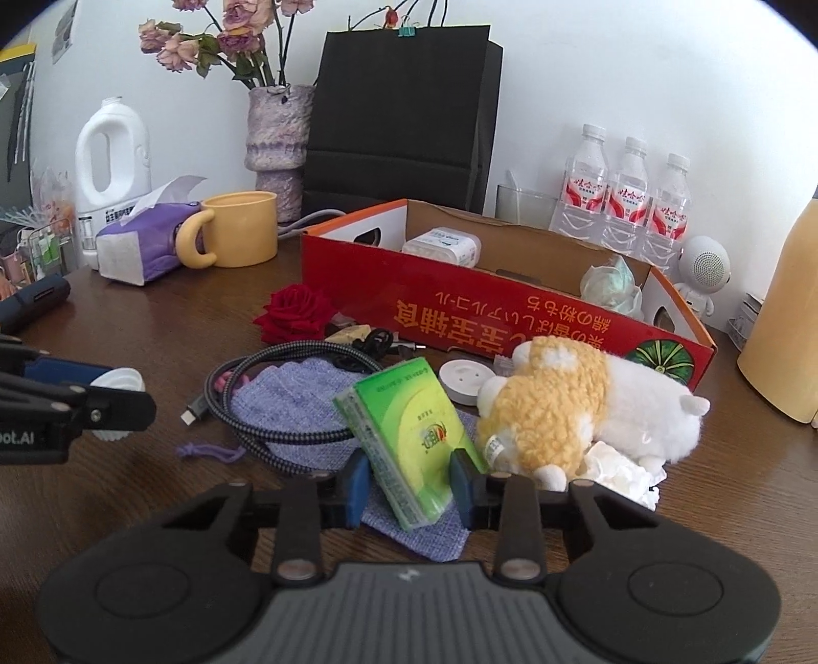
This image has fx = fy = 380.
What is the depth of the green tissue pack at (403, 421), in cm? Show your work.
Real size ≈ 5.8 cm
Endpoints: (377, 373), (448, 504)
Size in the image = √((448 − 377)² + (504 − 373)²) = 149 px
Distance from the camera = focal length × real size / size in the image = 380 × 5.8 / 149 = 14.8 cm
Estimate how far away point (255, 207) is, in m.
0.375
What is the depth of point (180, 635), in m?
0.035
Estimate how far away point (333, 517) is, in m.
0.091
